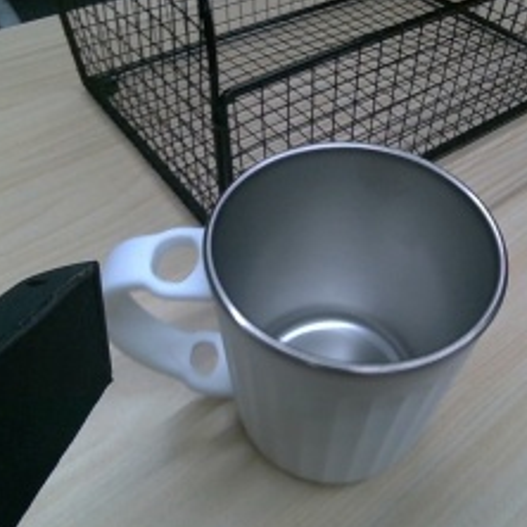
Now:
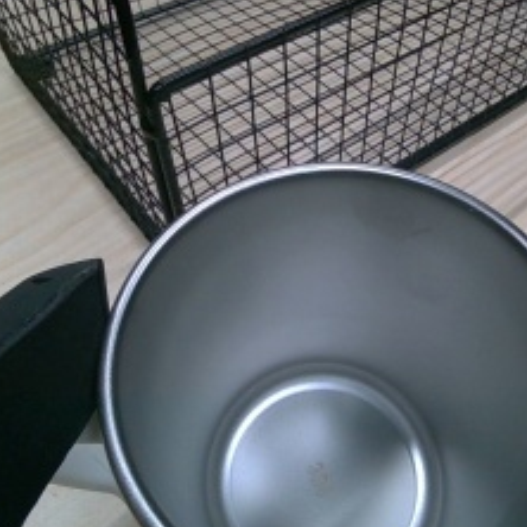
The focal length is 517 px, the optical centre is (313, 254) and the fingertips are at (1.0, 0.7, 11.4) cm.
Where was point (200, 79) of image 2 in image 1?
[254, 91]
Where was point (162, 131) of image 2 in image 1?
[226, 125]
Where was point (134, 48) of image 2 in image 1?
[213, 61]
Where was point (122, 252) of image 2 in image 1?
[176, 227]
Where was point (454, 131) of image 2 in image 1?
[442, 145]
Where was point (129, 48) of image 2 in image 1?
[211, 61]
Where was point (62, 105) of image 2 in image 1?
[127, 115]
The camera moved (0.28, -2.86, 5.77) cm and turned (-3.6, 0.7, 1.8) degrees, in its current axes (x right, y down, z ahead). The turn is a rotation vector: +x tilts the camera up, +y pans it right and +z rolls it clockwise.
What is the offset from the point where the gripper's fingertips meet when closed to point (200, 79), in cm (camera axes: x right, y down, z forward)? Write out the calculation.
Same point in image 1: (254, 91)
Lens distortion: small
With the camera's turn undone = (254, 91) rotated by (3.6, -0.7, -1.8) degrees = (240, 56)
Parallax in x = 240 - 200 = 40 px
Pixels from centre = 240 - 313 = -73 px
Depth = (focal length * move right - pixels from centre * move ahead) / parallax = (517 * 0.28 - (-73) * 5.77) / 40 = (144.76 - (-421.21)) / 40 = 565.97 / 40 = 14.1 cm
Right of the camera = (x - centre x) * depth / focal length = (200 - 313) * 14.1 / 517 = -3.1 cm
Down from the camera = (y - centre y) * depth / focal length = (79 - 254) * 14.1 / 517 = -4.8 cm
Offset = (right, down, depth) - fingertips = (-3.1, -4.8, 14.1) - (1.0, 0.7, 11.4) = (-4.1, -5.5, 2.7) cm
Would the fingertips close on that exact spot? no
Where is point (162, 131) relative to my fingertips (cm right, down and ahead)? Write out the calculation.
Same point in image 1: (226, 125)
Lens distortion: small
With the camera's turn undone = (226, 125) rotated by (3.6, -0.7, -1.8) degrees = (213, 93)
Parallax in x = 213 - 162 = 51 px
Pixels from centre = 213 - 313 = -100 px
Depth = (focal length * move right - pixels from centre * move ahead) / parallax = (517 * 0.28 - (-100) * 5.77) / 51 = (144.76 - (-577)) / 51 = 721.76 / 51 = 14.2 cm
Right of the camera = (x - centre x) * depth / focal length = (162 - 313) * 14.2 / 517 = -4.1 cm
Down from the camera = (y - centre y) * depth / focal length = (131 - 254) * 14.2 / 517 = -3.4 cm
Offset = (right, down, depth) - fingertips = (-4.1, -3.4, 14.2) - (1.0, 0.7, 11.4) = (-5.1, -4.1, 2.8) cm
Would the fingertips close on that exact spot? no
